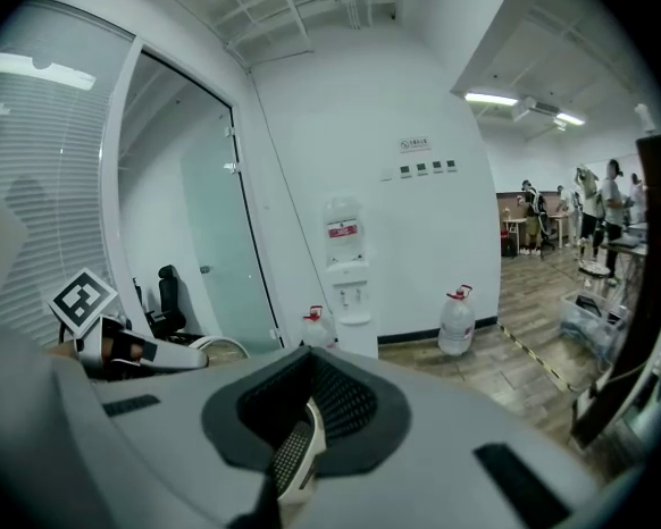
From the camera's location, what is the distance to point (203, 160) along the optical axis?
1.162 meters

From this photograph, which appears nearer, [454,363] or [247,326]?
[454,363]

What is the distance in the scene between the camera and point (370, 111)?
1.085m

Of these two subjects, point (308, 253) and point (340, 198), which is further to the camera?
point (308, 253)

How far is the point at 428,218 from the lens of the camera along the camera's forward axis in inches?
46.82

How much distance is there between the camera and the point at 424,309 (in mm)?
1328

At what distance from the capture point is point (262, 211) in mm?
1238

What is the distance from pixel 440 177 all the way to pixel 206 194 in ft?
6.288

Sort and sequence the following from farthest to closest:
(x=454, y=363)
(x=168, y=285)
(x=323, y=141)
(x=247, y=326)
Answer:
1. (x=168, y=285)
2. (x=247, y=326)
3. (x=323, y=141)
4. (x=454, y=363)

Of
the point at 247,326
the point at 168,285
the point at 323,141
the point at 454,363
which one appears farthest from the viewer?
the point at 168,285

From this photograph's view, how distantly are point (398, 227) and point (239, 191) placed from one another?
1213 millimetres

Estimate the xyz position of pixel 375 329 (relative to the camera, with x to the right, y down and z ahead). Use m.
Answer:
(0.317, 0.456, 1.147)

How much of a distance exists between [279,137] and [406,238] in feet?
4.354

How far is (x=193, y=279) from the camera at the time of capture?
1631 mm

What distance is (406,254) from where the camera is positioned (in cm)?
127.2

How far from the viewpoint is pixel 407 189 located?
1175 mm

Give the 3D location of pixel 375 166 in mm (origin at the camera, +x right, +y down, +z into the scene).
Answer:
(343, -736, 1177)

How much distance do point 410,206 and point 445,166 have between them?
0.436 meters

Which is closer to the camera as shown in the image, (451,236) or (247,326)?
(451,236)

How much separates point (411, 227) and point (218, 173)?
5.191 ft

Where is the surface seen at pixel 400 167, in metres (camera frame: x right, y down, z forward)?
(0.529, -0.724, 1.150)

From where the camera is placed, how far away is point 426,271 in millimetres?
1267

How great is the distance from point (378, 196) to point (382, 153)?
13.32 inches
